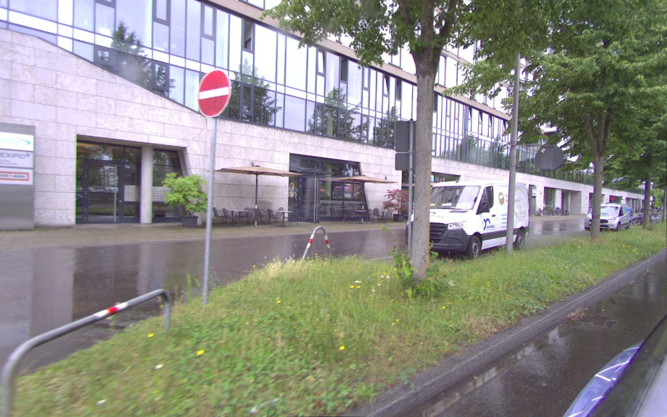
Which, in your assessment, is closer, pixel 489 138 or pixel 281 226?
pixel 281 226

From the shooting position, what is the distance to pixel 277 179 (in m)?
18.5

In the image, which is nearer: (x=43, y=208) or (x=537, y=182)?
(x=43, y=208)

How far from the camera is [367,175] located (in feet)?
67.8

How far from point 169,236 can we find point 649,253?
14946mm

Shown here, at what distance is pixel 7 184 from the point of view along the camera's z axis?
11.2 m

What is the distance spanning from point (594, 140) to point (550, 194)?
40.3m

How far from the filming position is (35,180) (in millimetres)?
11554

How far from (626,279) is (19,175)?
1719cm

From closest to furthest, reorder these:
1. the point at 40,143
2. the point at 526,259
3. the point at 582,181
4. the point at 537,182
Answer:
the point at 526,259
the point at 40,143
the point at 537,182
the point at 582,181

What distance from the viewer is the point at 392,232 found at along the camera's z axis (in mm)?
5176

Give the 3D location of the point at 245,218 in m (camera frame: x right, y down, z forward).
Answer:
(-4.20, 0.69, 17.41)

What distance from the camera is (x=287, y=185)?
18.9m

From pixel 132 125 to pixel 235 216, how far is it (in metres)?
5.44

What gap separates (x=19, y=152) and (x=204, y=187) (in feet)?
21.2

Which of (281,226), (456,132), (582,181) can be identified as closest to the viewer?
(281,226)

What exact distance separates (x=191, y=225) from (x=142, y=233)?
2688 millimetres

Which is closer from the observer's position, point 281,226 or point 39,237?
point 39,237

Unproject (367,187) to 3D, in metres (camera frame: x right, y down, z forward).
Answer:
(2.57, -1.07, 22.95)

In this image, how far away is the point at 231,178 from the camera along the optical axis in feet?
55.4

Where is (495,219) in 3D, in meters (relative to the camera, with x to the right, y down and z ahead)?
(4.97, 0.43, 10.27)

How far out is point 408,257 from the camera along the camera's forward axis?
9686 mm

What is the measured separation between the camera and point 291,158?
19.2 m
